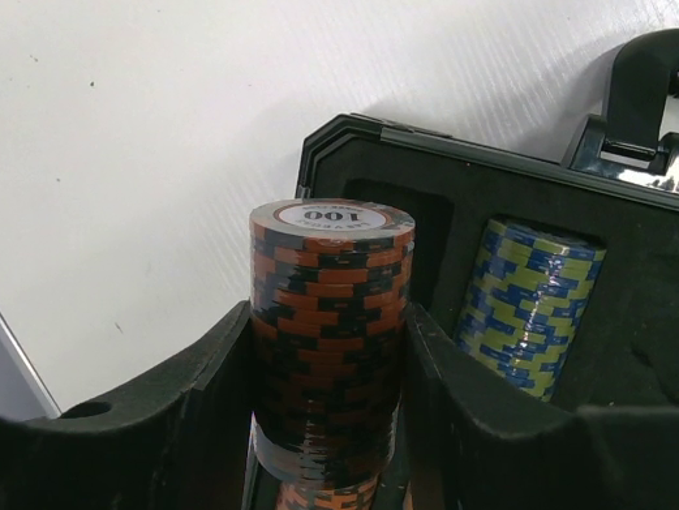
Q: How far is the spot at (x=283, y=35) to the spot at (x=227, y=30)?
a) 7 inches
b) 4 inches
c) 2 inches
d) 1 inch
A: d
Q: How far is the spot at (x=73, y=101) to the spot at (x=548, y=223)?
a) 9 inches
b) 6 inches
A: a
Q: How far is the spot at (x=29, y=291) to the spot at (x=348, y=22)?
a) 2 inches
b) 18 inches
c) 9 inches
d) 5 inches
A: c
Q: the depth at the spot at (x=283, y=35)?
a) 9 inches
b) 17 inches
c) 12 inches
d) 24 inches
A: a
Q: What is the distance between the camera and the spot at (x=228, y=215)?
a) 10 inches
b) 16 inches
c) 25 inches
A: a
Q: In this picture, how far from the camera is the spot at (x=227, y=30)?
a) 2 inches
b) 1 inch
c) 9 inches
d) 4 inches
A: c
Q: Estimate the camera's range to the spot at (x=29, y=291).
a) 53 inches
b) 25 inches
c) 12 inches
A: c
